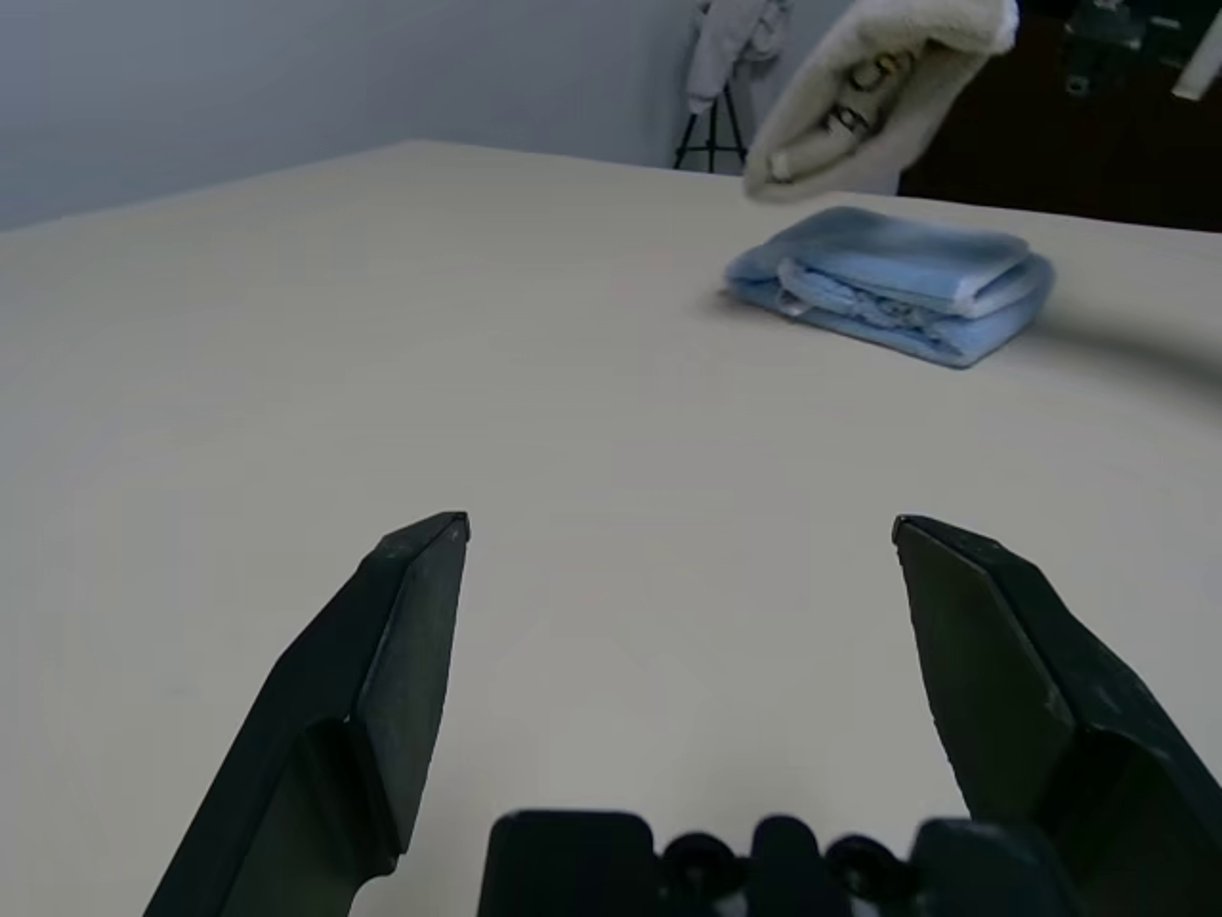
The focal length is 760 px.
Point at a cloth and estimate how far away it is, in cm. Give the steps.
Pixel: (863, 106)
Edges: (818, 44), (931, 138)
Size in pixels = √((931 − 818)² + (138 − 44)²) = 147 px
Real size ≈ 7.3 cm
Distance from the camera = focal length × real size ÷ size in pixels = 760 × 7.3 ÷ 147 = 37.7 cm
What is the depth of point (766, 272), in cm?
47.7
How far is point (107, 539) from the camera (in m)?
0.310
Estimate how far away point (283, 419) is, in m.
0.390
